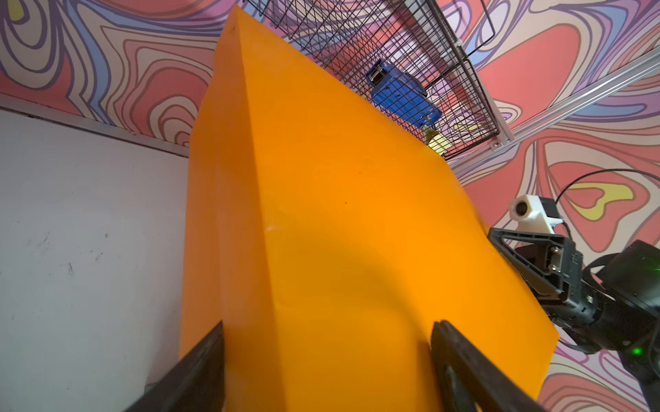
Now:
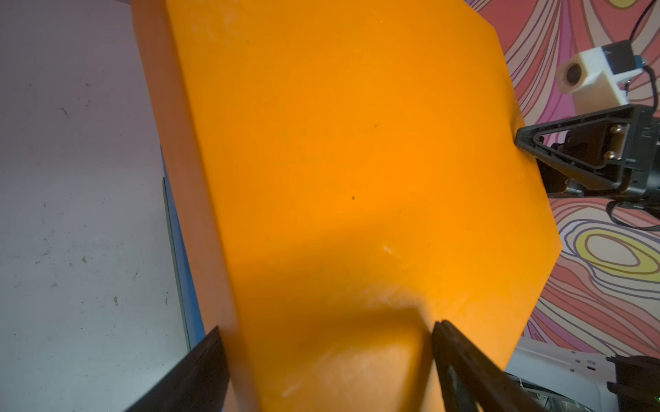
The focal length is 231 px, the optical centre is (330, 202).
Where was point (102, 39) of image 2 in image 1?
[138, 188]
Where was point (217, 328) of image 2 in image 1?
on the gripper
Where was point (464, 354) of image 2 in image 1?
on the gripper
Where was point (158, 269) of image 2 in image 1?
out of view
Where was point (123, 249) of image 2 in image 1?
out of view
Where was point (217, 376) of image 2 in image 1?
on the gripper
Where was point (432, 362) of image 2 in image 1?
moved
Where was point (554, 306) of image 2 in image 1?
out of view
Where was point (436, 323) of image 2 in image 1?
on the gripper
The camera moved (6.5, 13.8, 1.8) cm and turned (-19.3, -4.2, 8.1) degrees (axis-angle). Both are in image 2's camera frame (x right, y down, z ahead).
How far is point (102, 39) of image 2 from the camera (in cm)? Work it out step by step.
Same point in image 1: (138, 188)
Lens distortion: small, but non-square pixels can throw off triangulation
Depth by eye ≈ 37.6 cm
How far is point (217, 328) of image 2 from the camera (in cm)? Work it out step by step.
Same point in image 1: it moves with the camera, so can't triangulate
Depth by eye ≈ 8.1 cm
